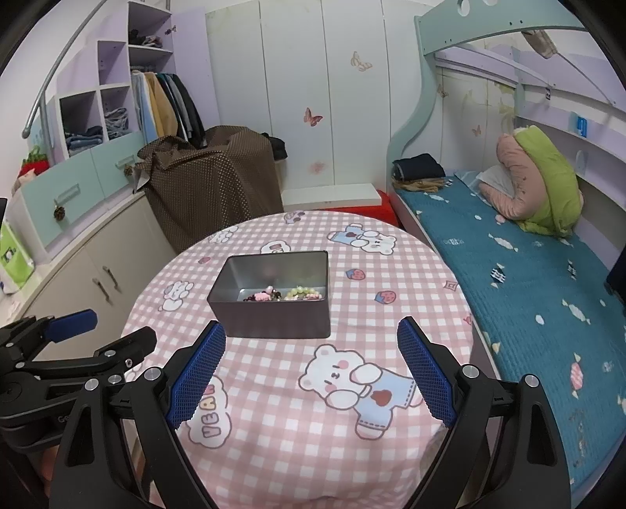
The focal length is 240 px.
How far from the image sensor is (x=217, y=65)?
112.8 centimetres

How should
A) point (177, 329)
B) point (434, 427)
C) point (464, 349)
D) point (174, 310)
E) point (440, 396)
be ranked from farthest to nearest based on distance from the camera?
1. point (174, 310)
2. point (177, 329)
3. point (464, 349)
4. point (434, 427)
5. point (440, 396)

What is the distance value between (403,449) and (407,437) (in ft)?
0.042

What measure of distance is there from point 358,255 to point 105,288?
2.855 ft

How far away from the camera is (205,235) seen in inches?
41.21

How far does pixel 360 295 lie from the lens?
1.124 feet

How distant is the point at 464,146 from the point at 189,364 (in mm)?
1971

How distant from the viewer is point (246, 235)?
52.8cm

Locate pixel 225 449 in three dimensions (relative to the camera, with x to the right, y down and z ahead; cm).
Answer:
(-8.5, 19.0, 17.7)

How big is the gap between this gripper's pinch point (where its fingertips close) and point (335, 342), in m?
0.169

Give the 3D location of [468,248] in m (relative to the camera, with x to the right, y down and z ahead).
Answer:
(0.662, -0.050, 0.853)

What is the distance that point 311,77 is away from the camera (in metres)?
1.221

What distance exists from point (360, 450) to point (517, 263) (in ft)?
3.295

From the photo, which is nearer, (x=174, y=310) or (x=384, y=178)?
(x=174, y=310)

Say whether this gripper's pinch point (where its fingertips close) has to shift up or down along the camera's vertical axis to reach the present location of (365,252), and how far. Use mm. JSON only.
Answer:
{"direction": "up", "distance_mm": 51}

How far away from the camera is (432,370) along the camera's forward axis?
72 mm

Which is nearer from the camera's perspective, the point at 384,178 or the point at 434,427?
the point at 434,427

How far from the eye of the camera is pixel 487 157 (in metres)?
1.386

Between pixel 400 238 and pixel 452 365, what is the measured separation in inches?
16.16

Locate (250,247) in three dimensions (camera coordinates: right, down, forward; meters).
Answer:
(-0.122, -0.026, 0.485)

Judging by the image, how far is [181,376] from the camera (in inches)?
2.77

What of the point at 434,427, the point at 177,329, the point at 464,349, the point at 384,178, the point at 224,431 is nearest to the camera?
the point at 434,427

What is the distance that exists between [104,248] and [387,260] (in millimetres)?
934

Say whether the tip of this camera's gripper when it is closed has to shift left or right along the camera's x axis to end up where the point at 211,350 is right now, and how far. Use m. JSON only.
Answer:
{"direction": "left", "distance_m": 0.044}

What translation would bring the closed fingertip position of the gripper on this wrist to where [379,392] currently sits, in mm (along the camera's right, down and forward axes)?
(72, 102, 91)

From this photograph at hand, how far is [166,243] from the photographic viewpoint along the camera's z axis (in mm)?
1071

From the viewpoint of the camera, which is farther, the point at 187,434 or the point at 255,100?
the point at 255,100
